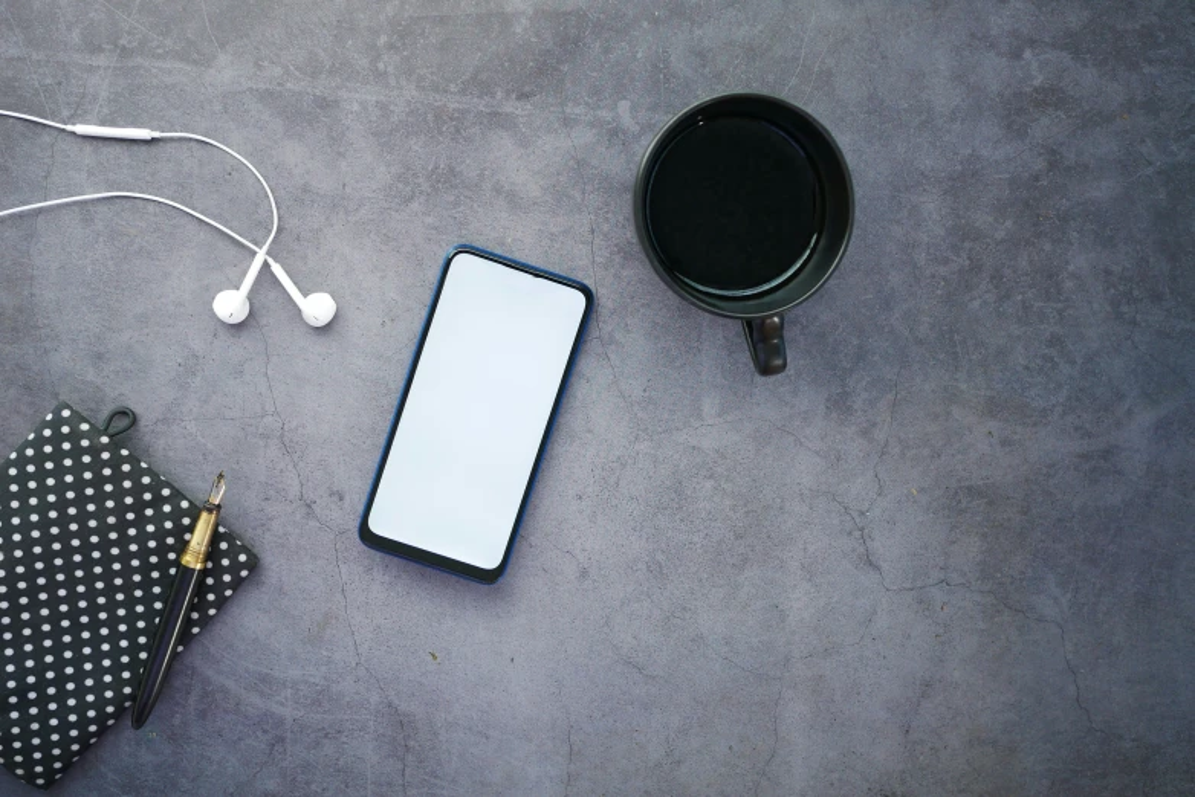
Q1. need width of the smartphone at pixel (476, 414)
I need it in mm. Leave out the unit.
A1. 74

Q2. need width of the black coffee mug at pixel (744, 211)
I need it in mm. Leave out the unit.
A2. 98

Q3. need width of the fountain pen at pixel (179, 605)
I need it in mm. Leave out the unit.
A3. 11

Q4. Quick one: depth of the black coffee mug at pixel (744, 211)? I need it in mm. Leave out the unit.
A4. 439

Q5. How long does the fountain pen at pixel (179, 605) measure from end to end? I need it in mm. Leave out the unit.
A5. 134

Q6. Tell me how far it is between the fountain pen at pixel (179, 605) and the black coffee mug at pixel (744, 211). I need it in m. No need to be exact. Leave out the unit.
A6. 0.33

